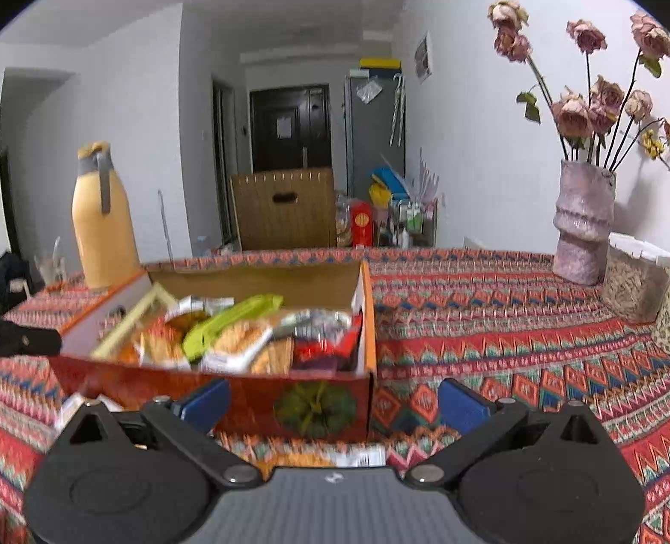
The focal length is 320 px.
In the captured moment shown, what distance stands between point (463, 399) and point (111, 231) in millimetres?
675

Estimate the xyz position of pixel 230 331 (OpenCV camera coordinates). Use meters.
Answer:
(-0.093, 0.051, 0.269)

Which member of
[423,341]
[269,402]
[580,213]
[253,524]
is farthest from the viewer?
[580,213]

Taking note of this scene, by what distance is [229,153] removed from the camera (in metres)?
3.730

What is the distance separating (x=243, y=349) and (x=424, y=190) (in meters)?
2.241

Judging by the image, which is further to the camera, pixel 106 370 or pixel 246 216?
pixel 246 216

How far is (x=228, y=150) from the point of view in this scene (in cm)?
369.9

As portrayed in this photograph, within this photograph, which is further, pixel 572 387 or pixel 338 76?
pixel 338 76

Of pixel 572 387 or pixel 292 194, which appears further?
pixel 292 194

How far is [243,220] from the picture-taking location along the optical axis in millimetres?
1146

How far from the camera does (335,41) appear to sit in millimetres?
3594

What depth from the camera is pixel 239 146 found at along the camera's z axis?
409.9 cm

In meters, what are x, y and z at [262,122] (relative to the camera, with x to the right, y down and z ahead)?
(-1.092, -2.308, 4.418)

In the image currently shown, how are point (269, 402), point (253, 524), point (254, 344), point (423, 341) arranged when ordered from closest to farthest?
point (253, 524), point (269, 402), point (254, 344), point (423, 341)

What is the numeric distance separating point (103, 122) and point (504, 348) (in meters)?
3.501

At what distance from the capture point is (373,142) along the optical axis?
2866 mm

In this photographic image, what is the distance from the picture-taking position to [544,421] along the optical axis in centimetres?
6.7

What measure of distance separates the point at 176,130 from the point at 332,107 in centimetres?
266.2

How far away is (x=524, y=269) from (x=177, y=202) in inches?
109.23

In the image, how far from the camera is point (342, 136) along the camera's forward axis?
4.494 meters

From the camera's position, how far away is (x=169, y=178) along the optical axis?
2511 mm

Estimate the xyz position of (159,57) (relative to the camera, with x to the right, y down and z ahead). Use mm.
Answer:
(-1578, -2018, 2087)

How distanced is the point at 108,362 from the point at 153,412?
185mm
